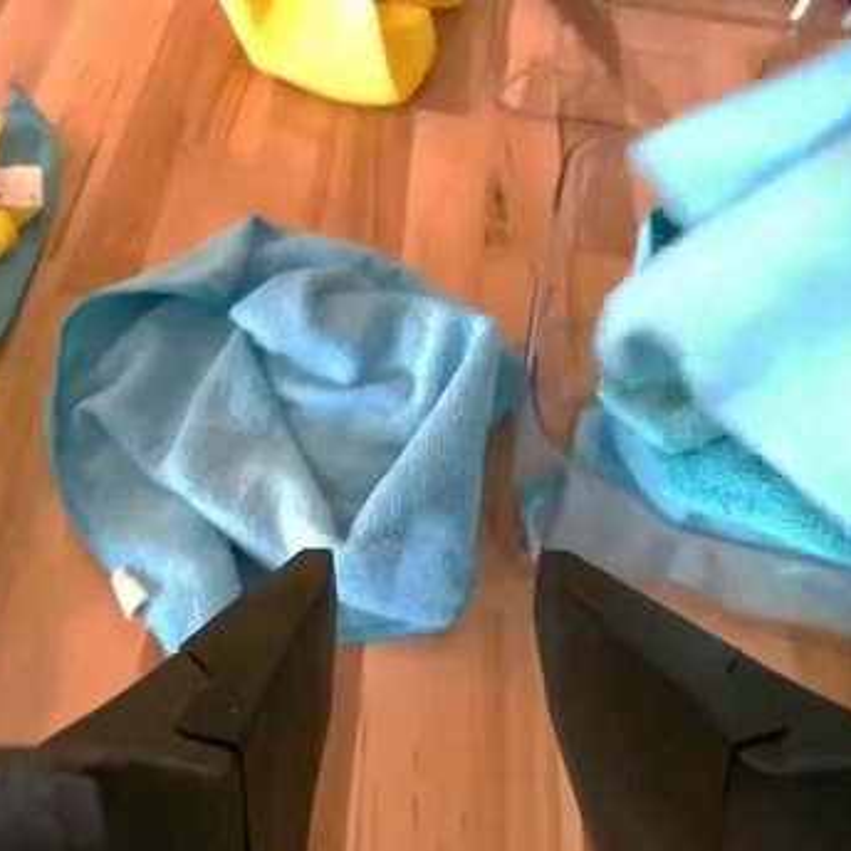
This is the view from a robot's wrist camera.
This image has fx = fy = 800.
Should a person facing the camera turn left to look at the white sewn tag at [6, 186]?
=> no
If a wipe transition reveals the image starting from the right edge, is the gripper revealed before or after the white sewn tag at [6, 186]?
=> before
